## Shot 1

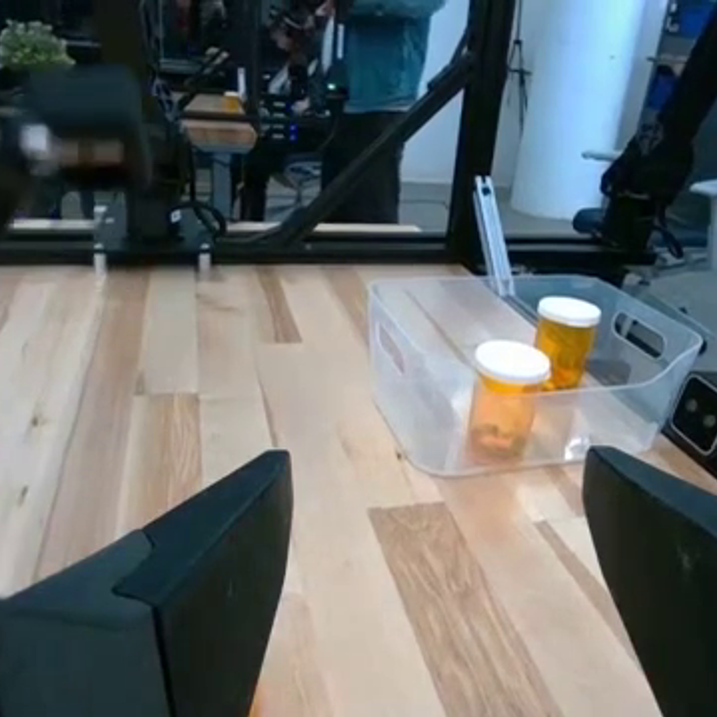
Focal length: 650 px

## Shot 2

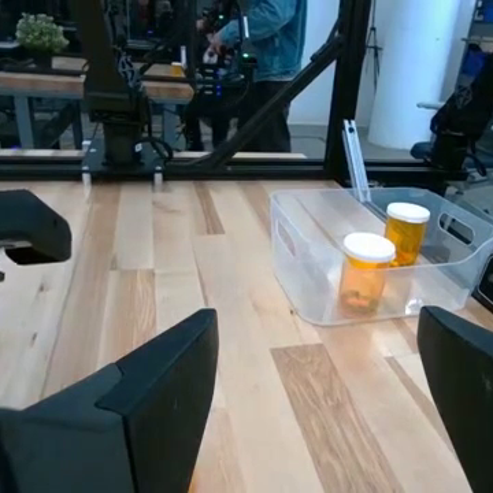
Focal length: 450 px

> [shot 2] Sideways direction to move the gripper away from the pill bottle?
left
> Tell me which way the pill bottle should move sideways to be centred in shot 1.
left
